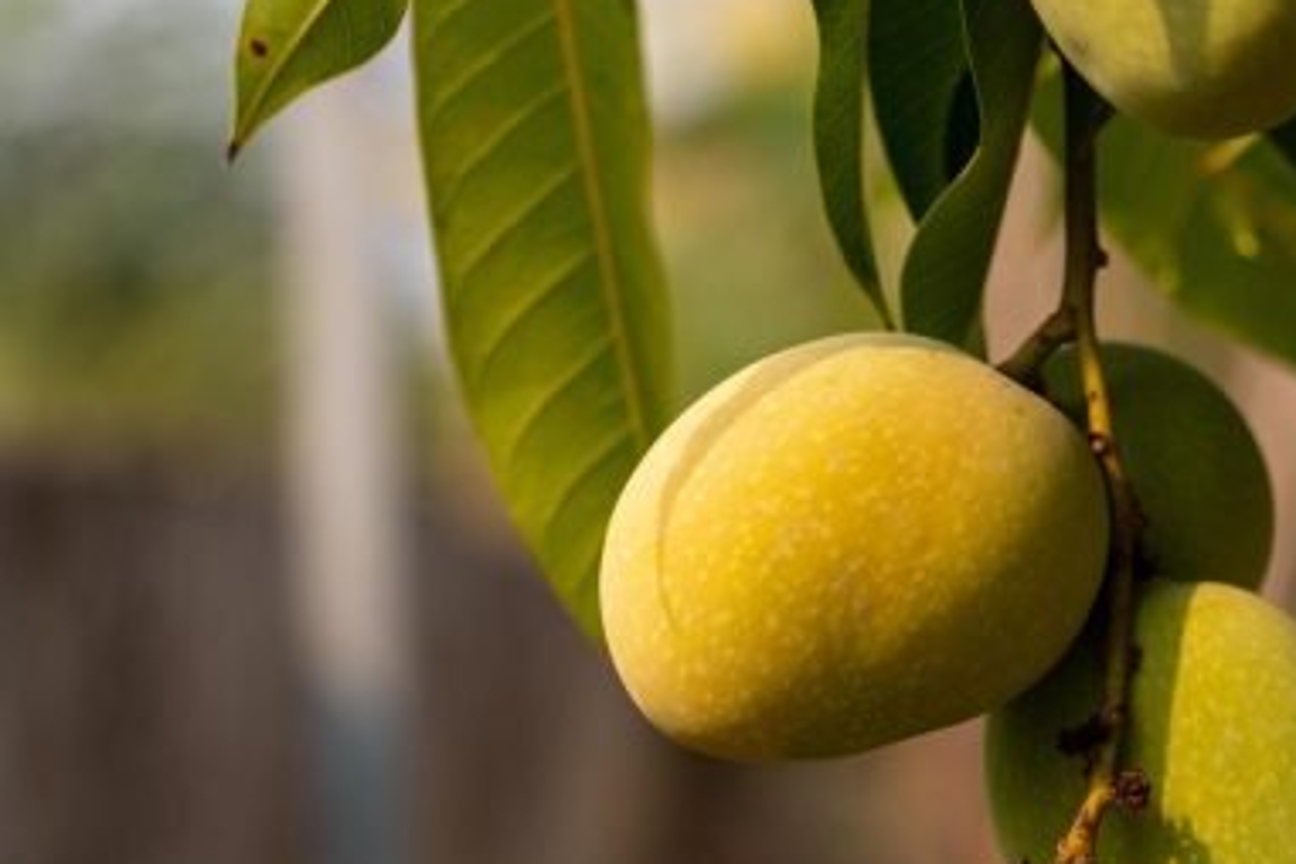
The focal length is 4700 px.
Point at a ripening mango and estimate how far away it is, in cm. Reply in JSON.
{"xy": [848, 549], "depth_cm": 82.8}
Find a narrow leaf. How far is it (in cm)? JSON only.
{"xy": [545, 175], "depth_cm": 103.3}
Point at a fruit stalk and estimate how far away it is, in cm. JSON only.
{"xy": [1120, 494], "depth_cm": 86.5}
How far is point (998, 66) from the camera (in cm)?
86.3
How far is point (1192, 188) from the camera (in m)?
1.068
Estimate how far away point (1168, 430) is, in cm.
89.2
